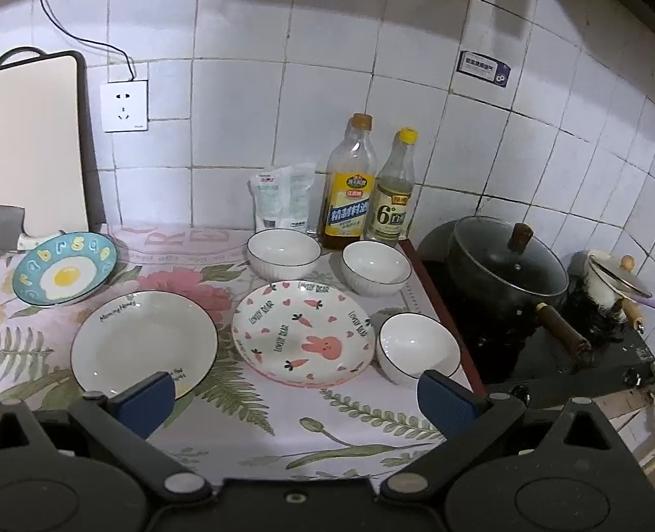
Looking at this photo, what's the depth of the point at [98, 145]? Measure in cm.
56.2
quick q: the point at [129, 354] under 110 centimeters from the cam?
yes
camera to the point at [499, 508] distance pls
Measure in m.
0.046
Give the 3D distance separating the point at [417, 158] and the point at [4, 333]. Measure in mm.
777
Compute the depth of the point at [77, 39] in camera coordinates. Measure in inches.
17.1
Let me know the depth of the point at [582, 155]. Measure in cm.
71.7
